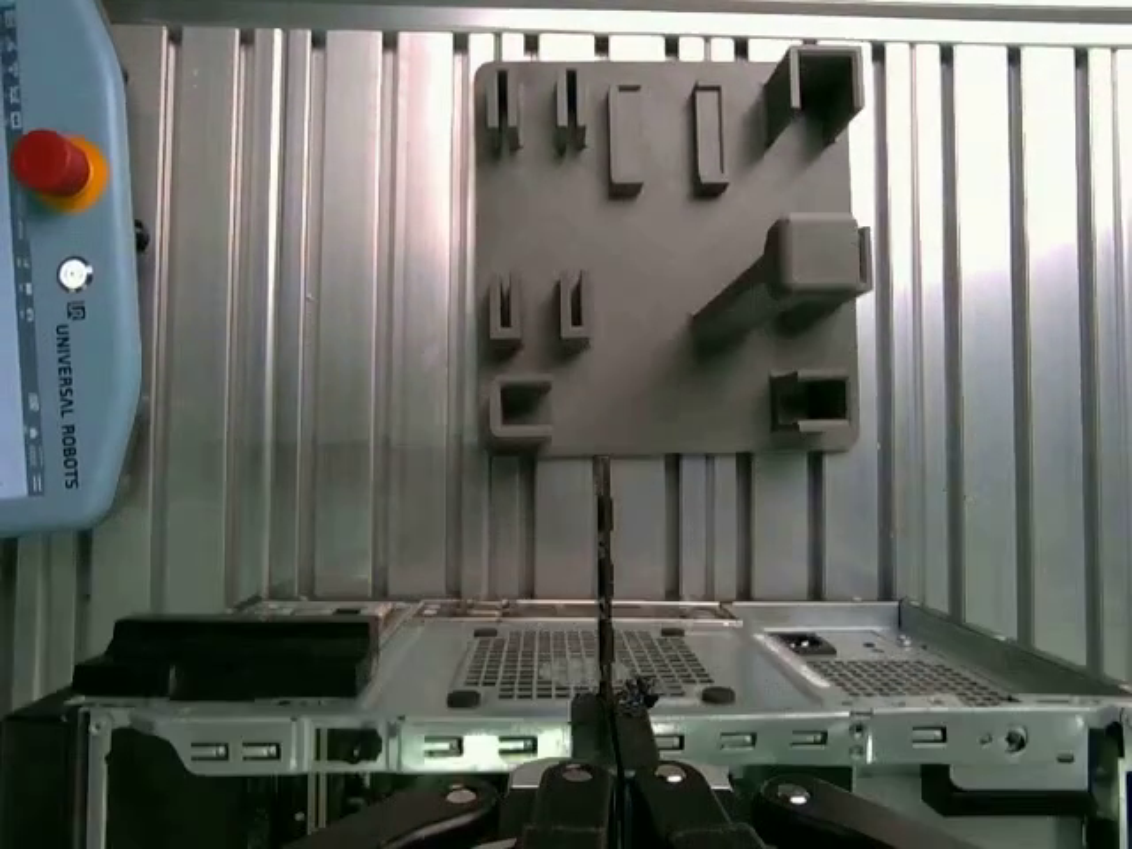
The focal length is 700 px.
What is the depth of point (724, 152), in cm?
37.1
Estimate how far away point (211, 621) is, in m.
0.24
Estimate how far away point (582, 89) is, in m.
0.36
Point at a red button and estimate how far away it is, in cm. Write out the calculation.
Position in the image: (53, 167)
Edge pixels: (37, 190), (64, 136)
Span in pixels = sqrt((64 - 37)**2 + (190 - 136)**2) = 60 px
Real span ~ 2.8 cm
Depth = focal length * real span / span in pixels = 700 * 2.8 / 60 = 32.7 cm
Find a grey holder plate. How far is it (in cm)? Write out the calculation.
Position in the image: (607, 239)
Edge pixels: (667, 64), (675, 451)
Span in pixels = sqrt((675 - 667)**2 + (451 - 64)**2) = 387 px
Real span ~ 21.3 cm
Depth = focal length * real span / span in pixels = 700 * 21.3 / 387 = 38.5 cm
